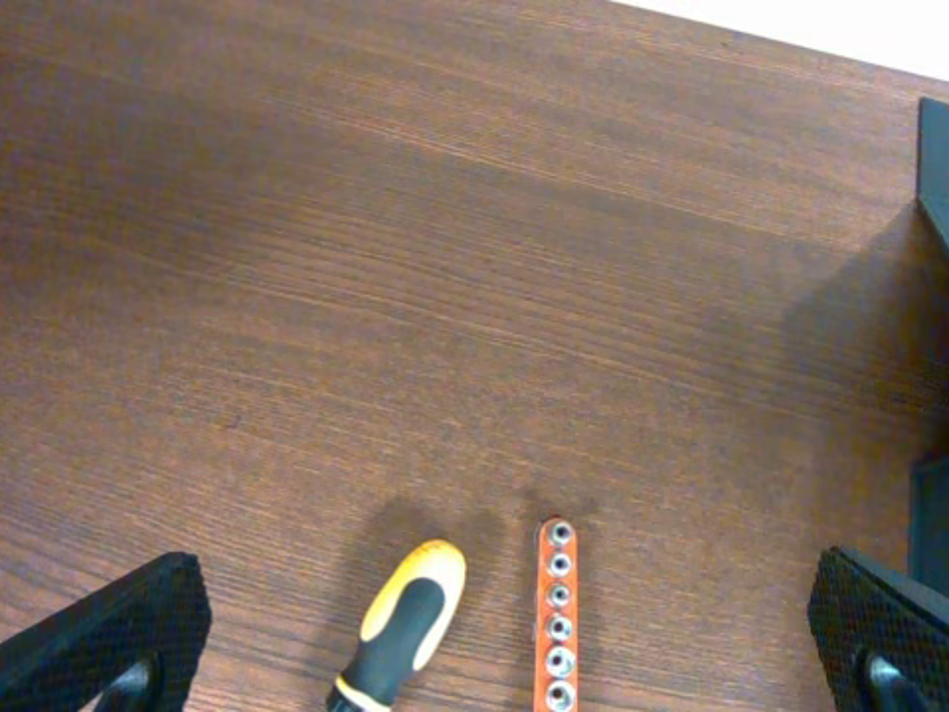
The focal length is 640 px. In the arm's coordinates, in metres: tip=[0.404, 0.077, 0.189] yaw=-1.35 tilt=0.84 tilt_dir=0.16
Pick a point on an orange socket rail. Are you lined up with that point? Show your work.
Orange socket rail: at (558, 536)
Spot straight below the gripper: (479, 602)
Offset right in the image ~ 0.033 m
Offset up in the image ~ 0.027 m
Image right, in the arm's axes = (cos(yaw), sin(yaw)) = (cos(-1.35), sin(-1.35)) = (0.219, -0.976)
Image up, in the arm's axes = (-sin(yaw), cos(yaw)) = (0.976, 0.219)
Move = offset right * image right + offset up * image up = 0.033 * (0.219, -0.976) + 0.027 * (0.976, 0.219) = (0.034, -0.026) m
Target = tip + move = (0.404, 0.077) + (0.034, -0.026) = (0.438, 0.051) m
Distance to move = sqrt(0.034**2 + (-0.026)**2) = 0.043 m
Lined up (within 0.02 m)? 0.043 >= 0.02, so no
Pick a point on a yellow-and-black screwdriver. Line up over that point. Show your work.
Yellow-and-black screwdriver: at (408, 616)
Spot straight below the gripper: (479, 602)
Offset right in the image ~ -0.028 m
Offset up in the image ~ -0.005 m
Image right, in the arm's axes = (cos(yaw), sin(yaw)) = (cos(-1.35), sin(-1.35)) = (0.219, -0.976)
Image up, in the arm's axes = (-sin(yaw), cos(yaw)) = (0.976, 0.219)
Move = offset right * image right + offset up * image up = -0.028 * (0.219, -0.976) + (-0.005) * (0.976, 0.219) = (-0.011, 0.026) m
Target = tip + move = (0.404, 0.077) + (-0.011, 0.026) = (0.393, 0.103) m
Distance to move = sqrt((-0.011)**2 + 0.026**2) = 0.028 m
Lined up before moving (within 0.02 m)? 0.028 >= 0.02, so no
